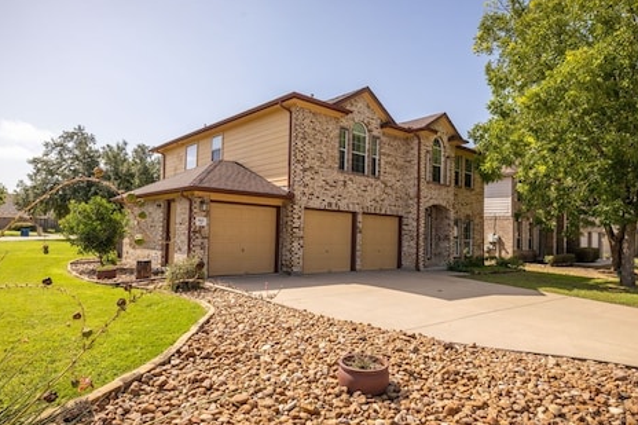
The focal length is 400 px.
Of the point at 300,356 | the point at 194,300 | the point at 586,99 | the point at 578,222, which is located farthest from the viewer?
the point at 578,222

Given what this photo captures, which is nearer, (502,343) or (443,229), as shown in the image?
(502,343)

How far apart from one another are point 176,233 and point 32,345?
8581 millimetres

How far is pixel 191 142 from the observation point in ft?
69.1

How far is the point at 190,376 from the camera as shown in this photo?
4875mm

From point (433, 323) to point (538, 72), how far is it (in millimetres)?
12962

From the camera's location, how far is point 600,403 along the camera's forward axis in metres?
4.31

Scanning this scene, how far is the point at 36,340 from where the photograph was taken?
594cm

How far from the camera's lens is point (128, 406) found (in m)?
4.11

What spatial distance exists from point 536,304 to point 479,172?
13.6m

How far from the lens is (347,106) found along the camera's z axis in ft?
54.0

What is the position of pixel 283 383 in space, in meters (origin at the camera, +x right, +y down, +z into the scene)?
(-0.42, 2.04, 4.73)

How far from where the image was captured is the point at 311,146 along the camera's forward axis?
15.2m

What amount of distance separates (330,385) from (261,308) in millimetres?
4119

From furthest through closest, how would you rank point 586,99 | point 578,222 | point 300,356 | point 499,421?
point 578,222 > point 586,99 > point 300,356 > point 499,421

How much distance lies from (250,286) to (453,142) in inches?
546

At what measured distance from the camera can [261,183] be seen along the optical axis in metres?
15.0

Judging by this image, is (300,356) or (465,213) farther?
(465,213)

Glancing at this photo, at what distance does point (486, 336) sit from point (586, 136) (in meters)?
9.83

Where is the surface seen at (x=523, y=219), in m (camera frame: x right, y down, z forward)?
(13.19, 0.45, 25.55)

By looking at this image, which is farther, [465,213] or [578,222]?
[465,213]

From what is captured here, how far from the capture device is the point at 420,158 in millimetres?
18577

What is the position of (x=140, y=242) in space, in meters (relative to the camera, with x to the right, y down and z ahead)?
(-1.00, 0.17, 2.25)
